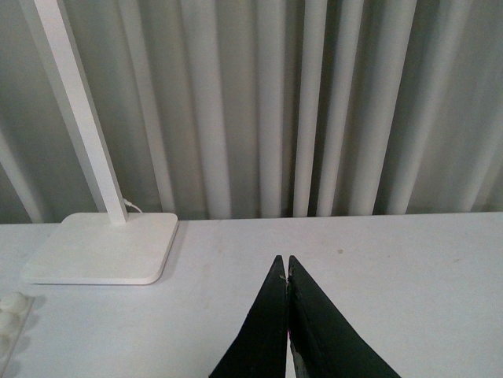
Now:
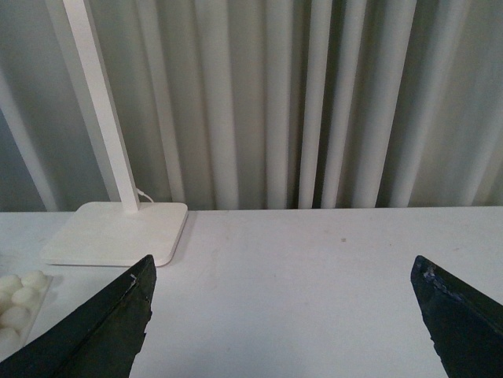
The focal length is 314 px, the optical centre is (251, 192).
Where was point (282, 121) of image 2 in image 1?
[275, 127]
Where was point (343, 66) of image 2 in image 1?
[340, 69]
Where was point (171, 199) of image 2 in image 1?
[161, 207]
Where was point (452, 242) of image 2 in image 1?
[452, 252]
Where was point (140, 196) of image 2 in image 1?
[127, 206]
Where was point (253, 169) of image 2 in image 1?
[246, 175]
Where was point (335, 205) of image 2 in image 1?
[331, 213]
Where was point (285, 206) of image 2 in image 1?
[280, 214]
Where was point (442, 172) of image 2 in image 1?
[442, 176]
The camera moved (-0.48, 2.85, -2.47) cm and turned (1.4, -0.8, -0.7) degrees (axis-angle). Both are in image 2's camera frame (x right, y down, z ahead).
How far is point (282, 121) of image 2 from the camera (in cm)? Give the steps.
Match in image 1: (275, 127)
Lens distortion: small
Corrected for the turn = (275, 127) rotated by (-1.4, 0.8, 0.7) degrees = (280, 135)
Disparity in y = 135 − 121 = 14 px
Pixels from centre = 135 − 192 = -57 px
Depth = (focal length × move down − pixels from centre × move ahead) ÷ disparity = (314 × 2.85 − (-57) × (-2.47)) ÷ 14 = (894.9 − 140.79) ÷ 14 = 754.11 ÷ 14 = 53.9 cm
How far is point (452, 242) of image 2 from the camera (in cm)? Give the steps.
Match in image 1: (452, 252)
Lens distortion: small
Corrected for the turn = (452, 252) rotated by (-1.4, 0.8, 0.7) degrees = (458, 263)
Disparity in y = 263 − 242 = 21 px
Pixels from centre = 263 − 192 = 71 px
Depth = (focal length × move down − pixels from centre × move ahead) ÷ disparity = (314 × 2.85 − 71 × (-2.47)) ÷ 21 = (894.9 − (-175.37)) ÷ 21 = 1070.27 ÷ 21 = 51.0 cm
